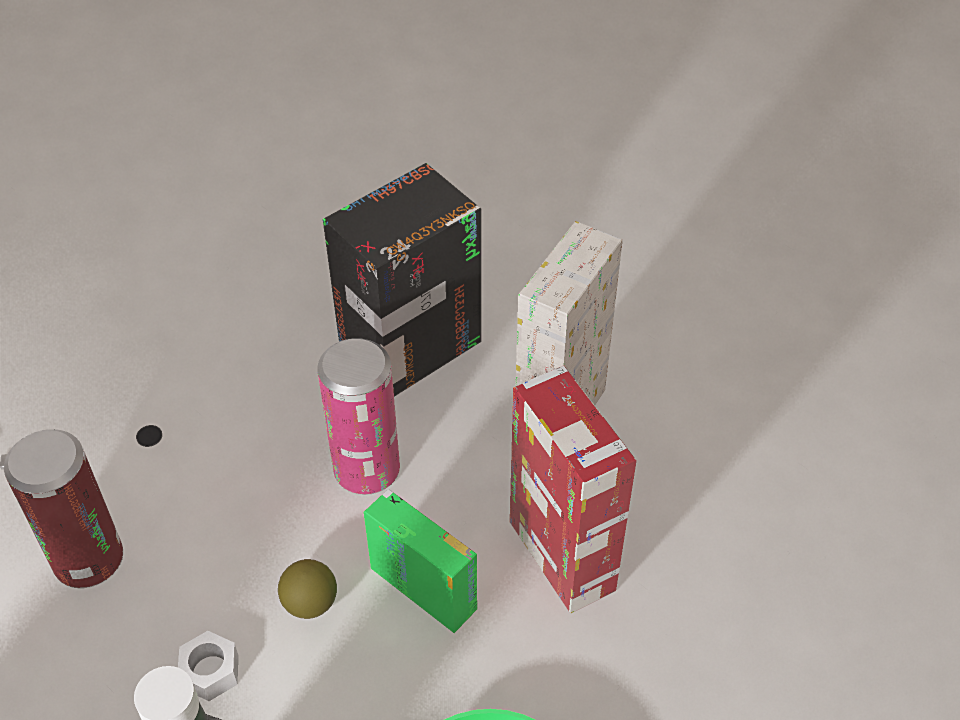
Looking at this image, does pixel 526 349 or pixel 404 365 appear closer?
pixel 526 349

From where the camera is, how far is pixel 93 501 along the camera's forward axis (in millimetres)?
895

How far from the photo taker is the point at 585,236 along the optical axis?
3.074 feet

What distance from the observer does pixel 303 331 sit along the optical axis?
1.115m

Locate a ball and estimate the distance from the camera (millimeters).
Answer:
(307,588), 907 millimeters

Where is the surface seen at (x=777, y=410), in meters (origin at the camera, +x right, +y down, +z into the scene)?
(0.246, 0.042, 1.058)

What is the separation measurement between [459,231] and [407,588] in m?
0.273

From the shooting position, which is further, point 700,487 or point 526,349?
point 700,487

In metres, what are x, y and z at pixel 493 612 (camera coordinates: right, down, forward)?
(0.010, 0.185, 0.939)

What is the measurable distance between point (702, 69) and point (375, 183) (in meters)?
0.379

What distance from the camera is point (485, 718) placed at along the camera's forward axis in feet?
2.791

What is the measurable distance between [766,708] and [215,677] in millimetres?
383

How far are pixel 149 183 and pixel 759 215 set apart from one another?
1.921ft

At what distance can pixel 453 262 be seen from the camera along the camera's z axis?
39.57 inches

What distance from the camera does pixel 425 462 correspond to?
1025mm

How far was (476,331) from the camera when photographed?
3.577ft

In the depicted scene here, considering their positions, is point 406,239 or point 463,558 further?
point 406,239

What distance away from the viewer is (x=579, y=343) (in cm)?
94.4
